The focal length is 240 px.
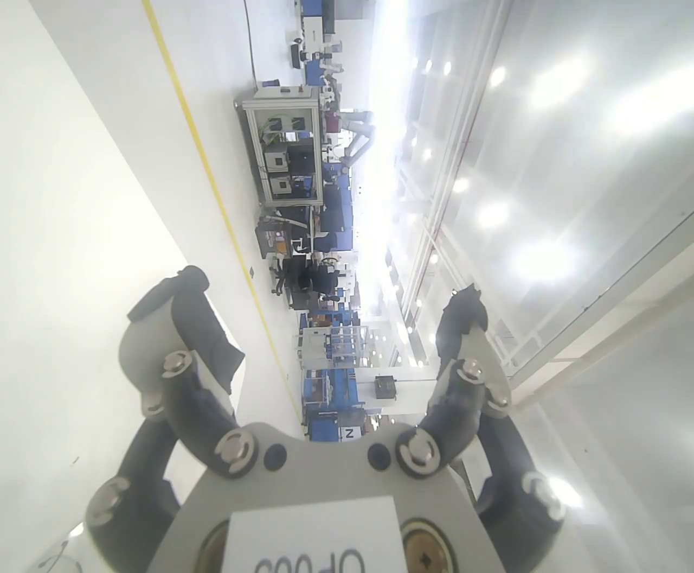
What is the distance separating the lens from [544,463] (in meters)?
4.030

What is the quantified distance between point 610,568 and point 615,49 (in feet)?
19.282

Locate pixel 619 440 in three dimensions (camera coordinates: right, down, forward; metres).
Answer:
(3.530, 1.920, 2.983)

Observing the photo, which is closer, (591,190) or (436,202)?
(591,190)

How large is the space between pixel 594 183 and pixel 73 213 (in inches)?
160.76

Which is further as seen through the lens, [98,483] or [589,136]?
[589,136]

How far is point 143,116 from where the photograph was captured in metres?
1.260

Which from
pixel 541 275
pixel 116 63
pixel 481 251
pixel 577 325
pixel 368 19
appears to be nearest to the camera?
pixel 116 63

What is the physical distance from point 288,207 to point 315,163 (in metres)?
0.635

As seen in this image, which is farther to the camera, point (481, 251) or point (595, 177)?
point (481, 251)

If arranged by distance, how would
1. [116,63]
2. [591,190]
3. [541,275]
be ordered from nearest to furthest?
[116,63]
[591,190]
[541,275]

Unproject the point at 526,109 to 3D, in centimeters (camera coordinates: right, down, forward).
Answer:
(265.3, -241.7, 333.3)

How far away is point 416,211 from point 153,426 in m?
6.417

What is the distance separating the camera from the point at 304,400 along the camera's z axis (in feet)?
17.677

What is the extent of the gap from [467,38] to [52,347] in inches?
244.44

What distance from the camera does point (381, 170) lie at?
594.3 centimetres

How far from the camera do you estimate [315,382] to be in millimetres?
5598

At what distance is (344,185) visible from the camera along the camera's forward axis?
370.0cm

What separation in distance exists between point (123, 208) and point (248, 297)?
2314 mm

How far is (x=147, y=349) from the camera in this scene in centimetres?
8.0

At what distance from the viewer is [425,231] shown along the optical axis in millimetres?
5743

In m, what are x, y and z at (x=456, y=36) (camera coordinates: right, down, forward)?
(2.184, -4.402, 4.291)

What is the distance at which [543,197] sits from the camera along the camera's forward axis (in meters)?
3.250
